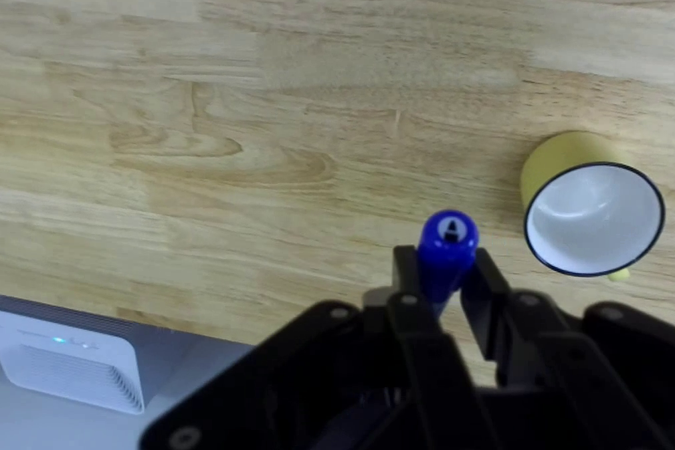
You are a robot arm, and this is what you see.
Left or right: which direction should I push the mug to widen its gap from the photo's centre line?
Right.
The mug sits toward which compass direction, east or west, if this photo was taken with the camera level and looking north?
East.
